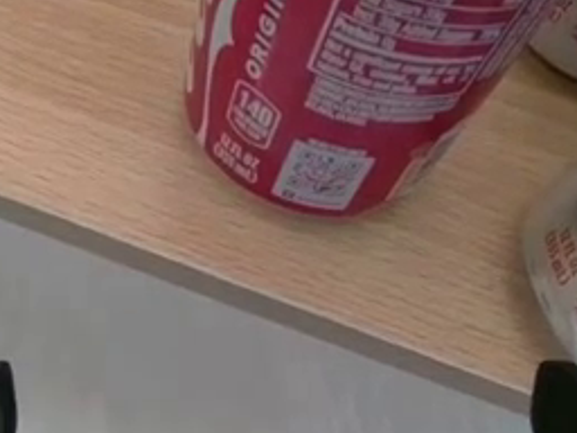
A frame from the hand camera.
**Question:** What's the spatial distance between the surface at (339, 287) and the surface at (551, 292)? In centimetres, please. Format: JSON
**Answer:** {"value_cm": 5}

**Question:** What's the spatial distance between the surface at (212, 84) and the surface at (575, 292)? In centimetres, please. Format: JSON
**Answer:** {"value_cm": 9}

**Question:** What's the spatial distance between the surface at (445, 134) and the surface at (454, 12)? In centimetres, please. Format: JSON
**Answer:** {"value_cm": 4}

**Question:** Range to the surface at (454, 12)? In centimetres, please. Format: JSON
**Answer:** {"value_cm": 13}

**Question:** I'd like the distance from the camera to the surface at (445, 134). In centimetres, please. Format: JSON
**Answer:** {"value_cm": 16}

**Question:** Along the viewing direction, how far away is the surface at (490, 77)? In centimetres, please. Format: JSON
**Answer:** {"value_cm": 15}

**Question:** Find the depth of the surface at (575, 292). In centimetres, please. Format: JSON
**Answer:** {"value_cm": 16}

